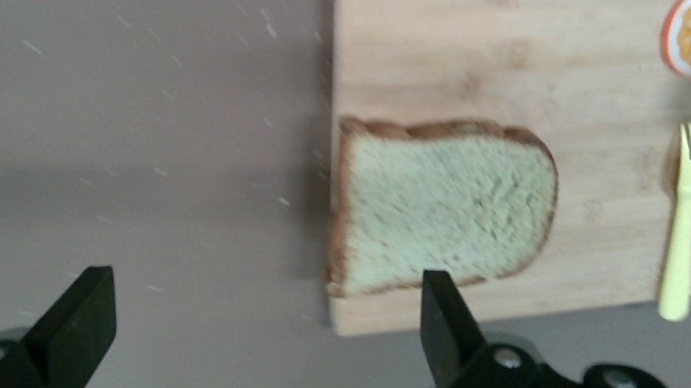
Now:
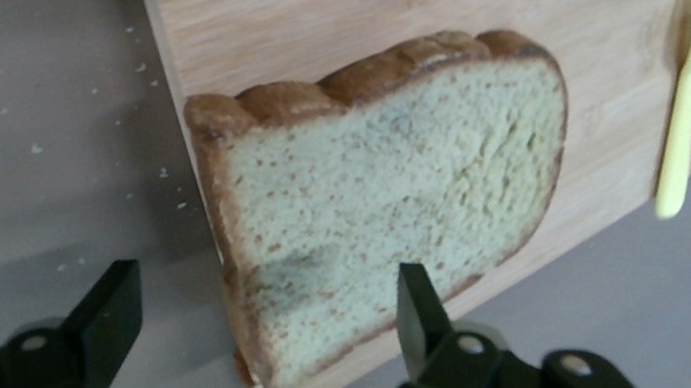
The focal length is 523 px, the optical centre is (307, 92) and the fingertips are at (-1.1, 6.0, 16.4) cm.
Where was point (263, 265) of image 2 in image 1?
[354, 208]
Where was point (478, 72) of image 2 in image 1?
[493, 142]
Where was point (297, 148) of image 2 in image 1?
[385, 151]
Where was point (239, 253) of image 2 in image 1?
[344, 196]
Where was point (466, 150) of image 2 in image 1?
[481, 187]
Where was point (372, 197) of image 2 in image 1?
[420, 194]
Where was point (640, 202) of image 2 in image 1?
[643, 298]
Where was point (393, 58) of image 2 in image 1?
[448, 123]
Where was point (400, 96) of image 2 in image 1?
[445, 142]
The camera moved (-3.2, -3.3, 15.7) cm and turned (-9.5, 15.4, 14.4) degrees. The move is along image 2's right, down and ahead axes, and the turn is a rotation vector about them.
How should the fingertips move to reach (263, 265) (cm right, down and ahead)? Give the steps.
In image 1: (354, 208)
Lens distortion: small
With the camera's turn undone = (354, 208) rotated by (9.5, -15.4, -14.4) degrees = (230, 123)
Parallax in y = 123 - 265 = -142 px
Pixels from centre = 123 - 92 = 31 px
Depth = (focal length * move down - pixels from centre * move ahead) / parallax = (523 * (-3.3) - 31 * 15.7) / (-142) = (-1725.9 - 486.7) / (-142) = -2212.6 / (-142) = 15.6 cm
Right of the camera = (x - centre x) * depth / focal length = (263 - 307) * 15.6 / 523 = -1.3 cm
Down from the camera = (y - centre y) * depth / focal length = (265 - 92) * 15.6 / 523 = 5.2 cm
From the fingertips = (right, down, depth) - fingertips = (-1.3, 5.2, 15.6) - (-1.1, 6.0, 16.4) = (-0.2, -0.8, -0.8) cm
Between the fingers? yes
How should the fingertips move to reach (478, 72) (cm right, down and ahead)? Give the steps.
In image 1: (493, 142)
Lens distortion: small
With the camera's turn undone = (493, 142) rotated by (9.5, -15.4, -14.4) degrees = (342, 27)
Parallax in x = 342 - 478 = -136 px
Pixels from centre = 342 - 307 = 35 px
Depth = (focal length * move right - pixels from centre * move ahead) / parallax = (523 * (-3.2) - 35 * 15.7) / (-136) = (-1673.6 - 549.5) / (-136) = -2223.1 / (-136) = 16.3 cm
Right of the camera = (x - centre x) * depth / focal length = (478 - 307) * 16.3 / 523 = 5.3 cm
Down from the camera = (y - centre y) * depth / focal length = (72 - 92) * 16.3 / 523 = -0.6 cm
From the fingertips = (right, down, depth) - fingertips = (5.3, -0.6, 16.3) - (-1.1, 6.0, 16.4) = (6.4, -6.6, -0.1) cm
Between the fingers? no
